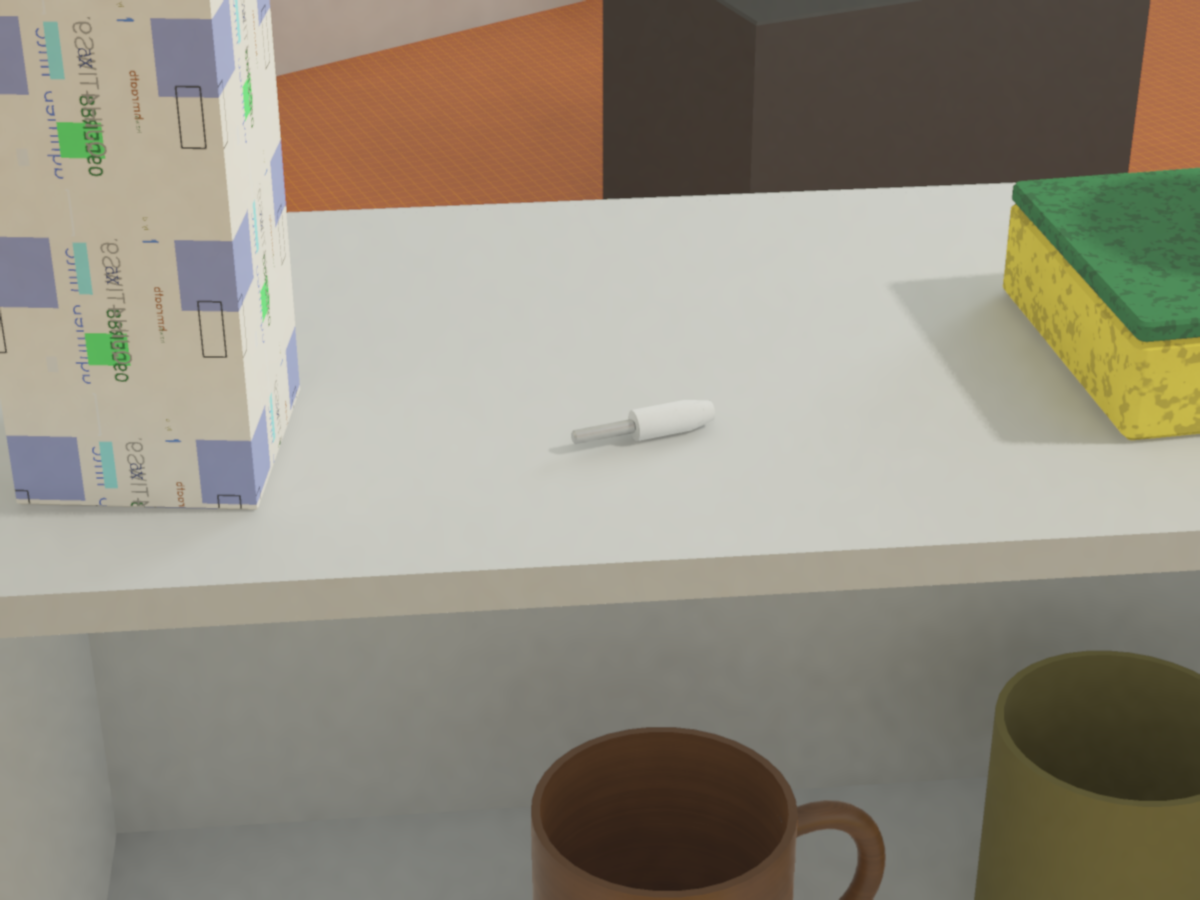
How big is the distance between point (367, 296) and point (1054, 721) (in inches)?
12.28

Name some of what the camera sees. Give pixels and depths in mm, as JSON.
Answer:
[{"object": "plug", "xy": [652, 422], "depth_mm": 590}]

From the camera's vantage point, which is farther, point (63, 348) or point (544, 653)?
point (544, 653)

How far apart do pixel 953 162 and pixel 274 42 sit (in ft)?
5.14

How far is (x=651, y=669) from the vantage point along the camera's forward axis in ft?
2.74

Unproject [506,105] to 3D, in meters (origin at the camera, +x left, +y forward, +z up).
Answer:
(0.176, 4.078, 0.649)

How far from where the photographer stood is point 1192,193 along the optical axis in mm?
650

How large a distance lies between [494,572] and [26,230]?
0.463 ft

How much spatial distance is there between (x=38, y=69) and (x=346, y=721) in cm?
38.1

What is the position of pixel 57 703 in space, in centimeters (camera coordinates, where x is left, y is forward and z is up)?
(18.2, 72.7, -8.5)

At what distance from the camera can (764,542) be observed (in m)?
0.55

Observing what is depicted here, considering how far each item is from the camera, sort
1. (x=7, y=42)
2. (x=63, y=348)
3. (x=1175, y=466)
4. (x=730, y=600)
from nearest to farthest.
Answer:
(x=7, y=42) < (x=63, y=348) < (x=1175, y=466) < (x=730, y=600)

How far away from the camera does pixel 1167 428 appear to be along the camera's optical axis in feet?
1.94

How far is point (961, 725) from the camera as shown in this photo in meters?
0.86

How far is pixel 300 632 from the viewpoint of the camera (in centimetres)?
80.9

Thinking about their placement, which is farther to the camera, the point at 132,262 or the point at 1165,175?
the point at 1165,175

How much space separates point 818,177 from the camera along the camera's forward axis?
121.97 inches

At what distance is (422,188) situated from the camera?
3733mm
